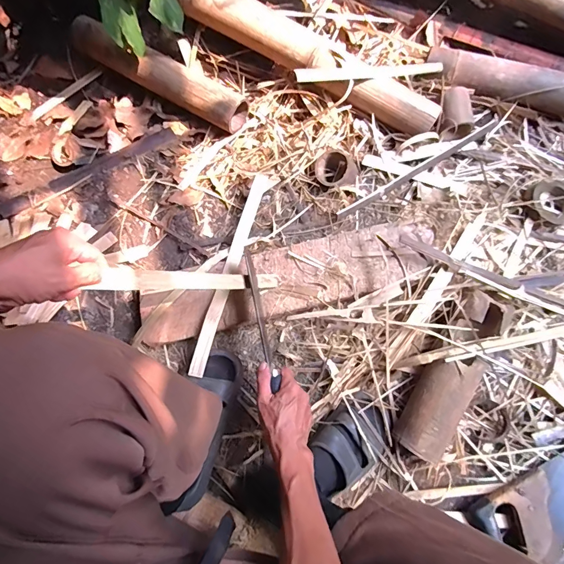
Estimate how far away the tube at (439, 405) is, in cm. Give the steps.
Endpoints: (473, 359), (422, 460)
Actual span ≈ 19.0 cm
Span in the image = √((473 - 422)² + (460 - 359)²) = 113 px
Focal length ≈ 370 px
Depth = focal length · actual span / span in the image = 370 · 19.0 / 113 = 62.2 cm
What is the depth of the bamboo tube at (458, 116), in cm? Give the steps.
Endpoints: (459, 86), (455, 139)
Actual span ≈ 11.1 cm
Span in the image = √((459 - 455)² + (139 - 86)²) = 53 px
Depth = focal length · actual span / span in the image = 370 · 11.1 / 53 = 77.5 cm
